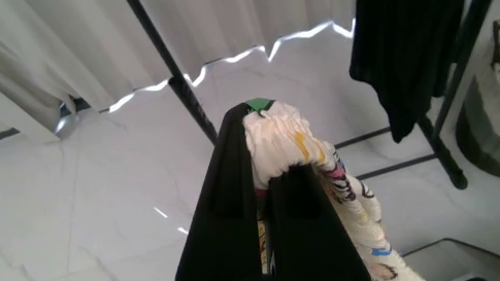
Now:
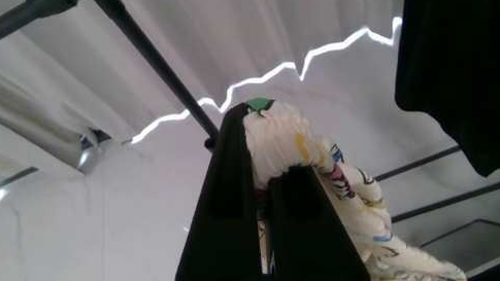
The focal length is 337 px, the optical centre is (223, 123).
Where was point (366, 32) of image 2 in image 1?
[330, 24]
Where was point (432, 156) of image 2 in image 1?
[374, 132]
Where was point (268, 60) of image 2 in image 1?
[241, 42]
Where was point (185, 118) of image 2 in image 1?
[160, 90]
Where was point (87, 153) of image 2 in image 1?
[64, 121]
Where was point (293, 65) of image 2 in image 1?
[263, 48]
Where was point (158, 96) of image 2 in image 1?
[138, 68]
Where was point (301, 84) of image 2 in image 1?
[269, 67]
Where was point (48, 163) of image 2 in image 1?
[28, 125]
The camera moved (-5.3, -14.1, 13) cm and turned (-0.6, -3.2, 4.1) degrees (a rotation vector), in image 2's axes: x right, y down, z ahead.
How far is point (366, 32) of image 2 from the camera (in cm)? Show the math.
Same point in image 1: (330, 24)
Lens distortion: small
With the camera's turn undone = (330, 24) rotated by (0.6, 3.2, -4.1) degrees = (344, 10)
Disparity in x = 344 − 366 = -22 px
Pixels from centre = 344 − 223 = 121 px
Depth = (focal length × move right − pixels from centre × move ahead) / disparity = (337 × (-5.3) − 121 × 13) / (-22) = (-1786.1 − 1573) / (-22) = -3359.1 / (-22) = 152.7 cm
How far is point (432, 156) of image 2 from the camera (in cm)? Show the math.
Same point in image 1: (374, 132)
Lens distortion: small
With the camera's turn undone = (374, 132) rotated by (0.6, 3.2, -4.1) degrees = (397, 117)
Disparity in y = 117 − 156 = -39 px
Pixels from centre = 117 − 123 = -6 px
Depth = (focal length × move down − pixels from centre × move ahead) / disparity = (337 × (-14.1) − (-6) × 13) / (-39) = (-4751.7 − (-78)) / (-39) = -4673.7 / (-39) = 119.8 cm
